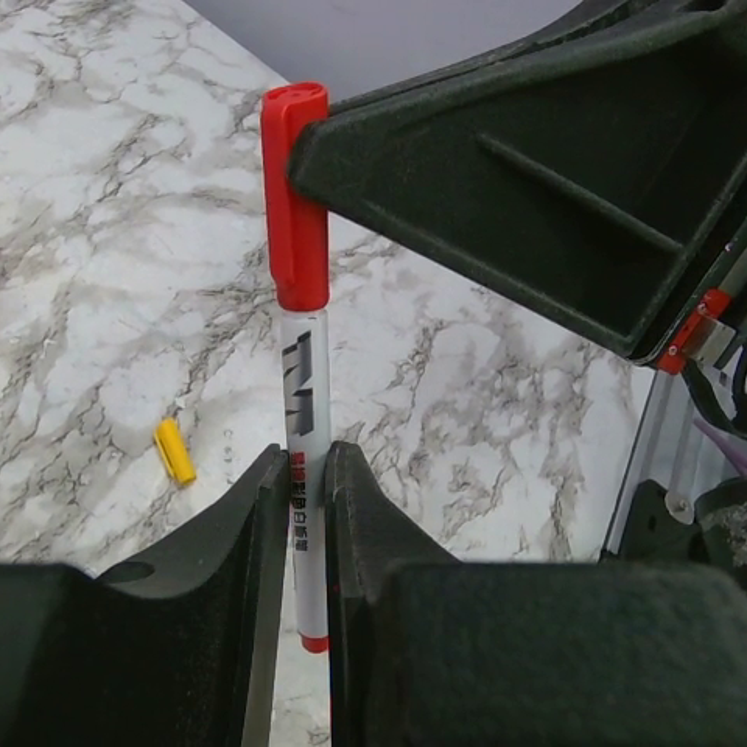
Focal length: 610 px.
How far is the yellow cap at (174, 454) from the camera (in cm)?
38.8
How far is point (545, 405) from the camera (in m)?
0.531
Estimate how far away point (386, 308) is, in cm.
51.8
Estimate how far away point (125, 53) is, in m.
0.568
